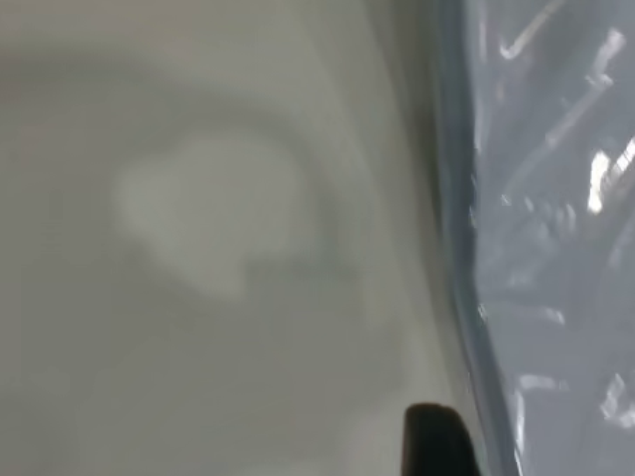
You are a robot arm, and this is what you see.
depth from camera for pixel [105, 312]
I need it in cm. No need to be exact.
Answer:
23
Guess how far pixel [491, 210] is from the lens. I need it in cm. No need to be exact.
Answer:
27
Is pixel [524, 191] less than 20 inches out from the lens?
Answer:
Yep.
